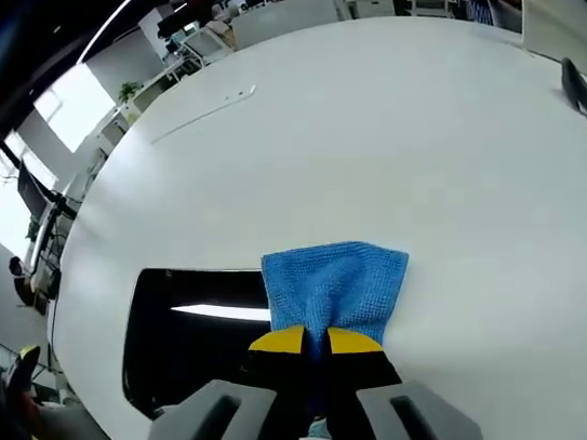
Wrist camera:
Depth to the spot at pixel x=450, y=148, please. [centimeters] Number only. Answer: 16.7
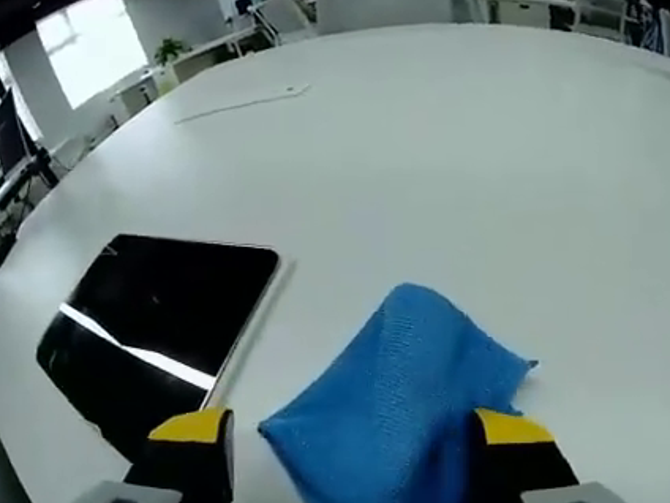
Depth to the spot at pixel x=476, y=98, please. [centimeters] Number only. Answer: 32.8
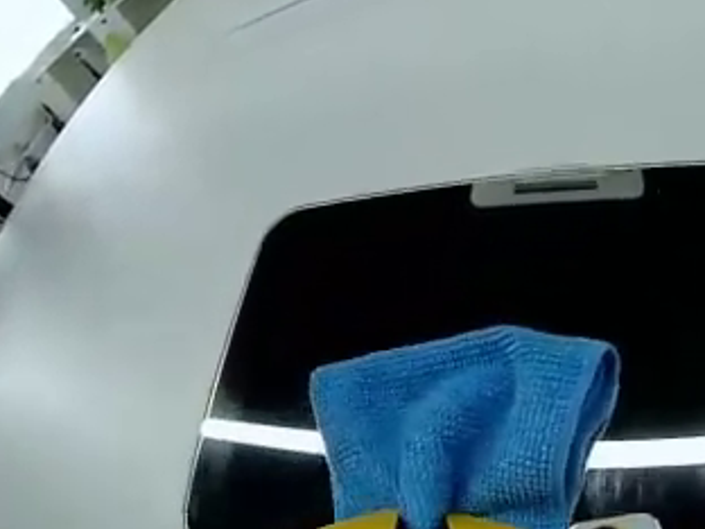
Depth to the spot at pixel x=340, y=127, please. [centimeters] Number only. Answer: 26.3
